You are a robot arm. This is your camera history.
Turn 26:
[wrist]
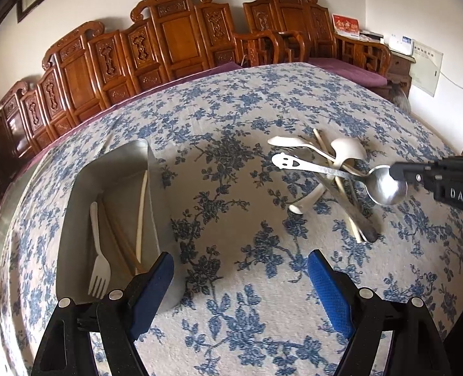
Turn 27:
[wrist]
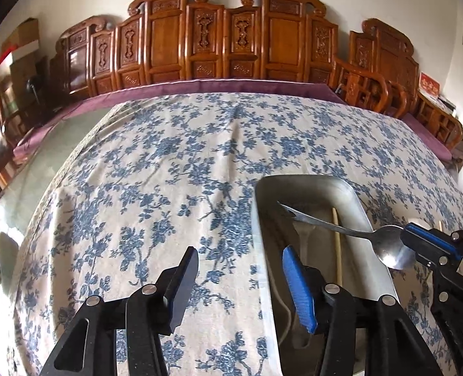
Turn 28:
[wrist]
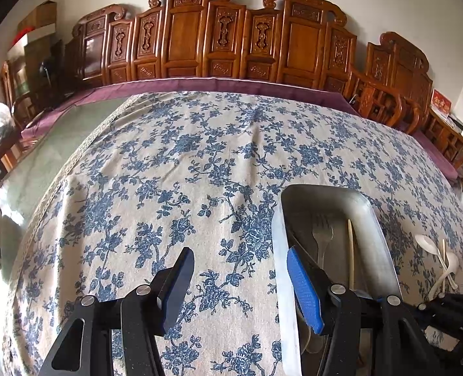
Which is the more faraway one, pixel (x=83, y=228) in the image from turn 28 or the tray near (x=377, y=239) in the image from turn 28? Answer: pixel (x=83, y=228) in the image from turn 28
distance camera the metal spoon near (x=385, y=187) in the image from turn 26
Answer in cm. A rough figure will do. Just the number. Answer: 17
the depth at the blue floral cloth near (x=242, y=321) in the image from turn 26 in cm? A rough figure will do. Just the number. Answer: 13
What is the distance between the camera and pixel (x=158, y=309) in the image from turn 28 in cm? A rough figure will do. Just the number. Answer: 7
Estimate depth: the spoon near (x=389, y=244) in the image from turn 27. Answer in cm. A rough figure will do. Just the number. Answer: 13
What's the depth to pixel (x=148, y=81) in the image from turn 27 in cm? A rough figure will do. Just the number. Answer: 106
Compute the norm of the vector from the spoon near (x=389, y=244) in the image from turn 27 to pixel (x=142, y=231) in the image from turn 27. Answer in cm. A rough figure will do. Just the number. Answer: 27
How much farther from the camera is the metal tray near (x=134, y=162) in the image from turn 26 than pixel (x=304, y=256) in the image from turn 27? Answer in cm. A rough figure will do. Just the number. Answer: 6
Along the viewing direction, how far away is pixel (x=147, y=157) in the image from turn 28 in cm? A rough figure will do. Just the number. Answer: 33
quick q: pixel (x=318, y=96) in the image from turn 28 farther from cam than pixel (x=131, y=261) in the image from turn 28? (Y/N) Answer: Y.
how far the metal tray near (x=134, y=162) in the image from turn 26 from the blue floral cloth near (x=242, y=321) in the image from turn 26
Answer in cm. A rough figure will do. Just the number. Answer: 24
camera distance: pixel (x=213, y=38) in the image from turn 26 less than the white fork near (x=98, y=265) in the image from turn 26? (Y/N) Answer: N.
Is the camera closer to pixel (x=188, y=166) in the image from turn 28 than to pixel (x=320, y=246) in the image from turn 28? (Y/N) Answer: N.
